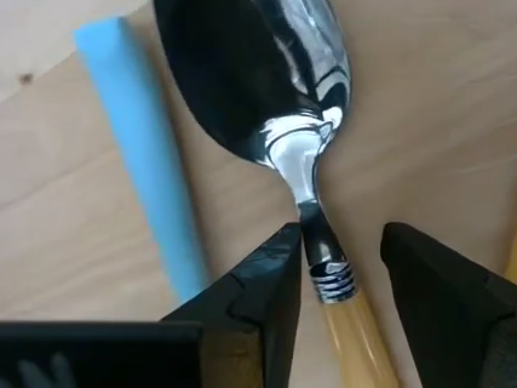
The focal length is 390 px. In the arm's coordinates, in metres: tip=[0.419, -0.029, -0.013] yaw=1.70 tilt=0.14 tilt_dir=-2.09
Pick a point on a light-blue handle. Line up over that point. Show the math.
Light-blue handle: pixel (145, 159)
Going straight down, the gripper lands at: (342, 241)
Offset right in the picture: about -0.048 m
Offset up in the picture: about 0.025 m
Picture right, in the arm's axes = (cos(yaw), sin(yaw)) = (cos(1.70), sin(1.70)) = (-0.129, 0.992)
Picture up, in the arm's axes = (-sin(yaw), cos(yaw)) = (-0.992, -0.129)
Move = offset right * picture right + offset up * picture up = -0.048 * (-0.129, 0.992) + 0.025 * (-0.992, -0.129) = (-0.019, -0.051) m
Goal = tip + move = (0.419, -0.029) + (-0.019, -0.051) = (0.400, -0.080) m
Distance to move = sqrt((-0.019)^2 + (-0.051)^2) = 0.054 m
Lined up before moving (within 0.02 m)? 0.054 >= 0.02, so no
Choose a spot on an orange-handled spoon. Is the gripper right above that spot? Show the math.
Orange-handled spoon: pixel (254, 61)
Going straight down, the gripper lands at: (342, 241)
Offset right in the picture: about -0.020 m
Offset up in the picture: about 0.049 m
Picture right, in the arm's axes = (cos(yaw), sin(yaw)) = (cos(1.70), sin(1.70)) = (-0.129, 0.992)
Picture up, in the arm's axes = (-sin(yaw), cos(yaw)) = (-0.992, -0.129)
Move = offset right * picture right + offset up * picture up = -0.020 * (-0.129, 0.992) + 0.049 * (-0.992, -0.129) = (-0.046, -0.026) m
Goal = tip + move = (0.419, -0.029) + (-0.046, -0.026) = (0.373, -0.055) m
Distance to move = sqrt((-0.046)^2 + (-0.026)^2) = 0.053 m
Lined up (within 0.02 m)? 0.053 >= 0.02, so no
